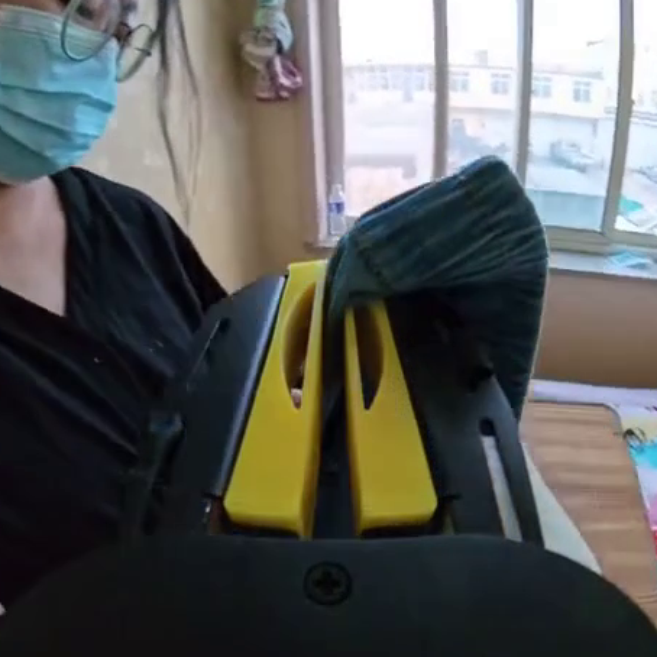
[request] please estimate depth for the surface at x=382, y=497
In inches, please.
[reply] It's about 2.6 in away.
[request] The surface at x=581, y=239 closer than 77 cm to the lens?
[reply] No
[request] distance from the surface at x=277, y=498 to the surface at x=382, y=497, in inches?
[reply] Around 0.7 in, point to point.
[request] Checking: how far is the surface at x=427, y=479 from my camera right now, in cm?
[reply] 6.8 cm.
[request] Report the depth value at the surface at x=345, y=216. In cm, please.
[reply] About 160.0 cm from the camera.
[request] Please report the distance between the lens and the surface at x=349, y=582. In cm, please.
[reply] Somewhere near 4.9 cm.
